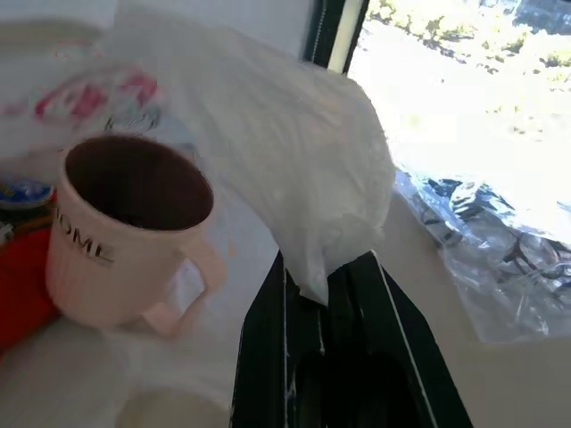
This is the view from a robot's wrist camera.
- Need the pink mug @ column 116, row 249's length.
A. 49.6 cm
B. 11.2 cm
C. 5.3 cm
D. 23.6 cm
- B
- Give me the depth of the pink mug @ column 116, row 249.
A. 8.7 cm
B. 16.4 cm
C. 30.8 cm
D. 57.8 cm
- B
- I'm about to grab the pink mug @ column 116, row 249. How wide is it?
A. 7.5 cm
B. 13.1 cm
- A
